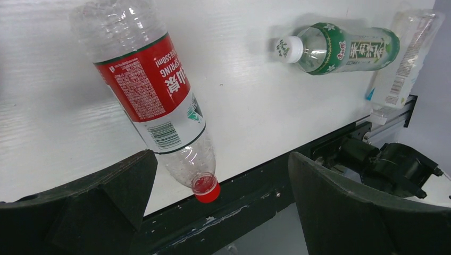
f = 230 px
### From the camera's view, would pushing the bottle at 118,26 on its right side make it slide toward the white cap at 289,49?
No

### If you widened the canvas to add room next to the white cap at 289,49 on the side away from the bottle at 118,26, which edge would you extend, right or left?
Right

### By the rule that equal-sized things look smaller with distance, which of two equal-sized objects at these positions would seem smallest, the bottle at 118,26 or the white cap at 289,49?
The white cap

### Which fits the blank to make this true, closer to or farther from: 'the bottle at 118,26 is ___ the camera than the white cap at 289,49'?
Closer to

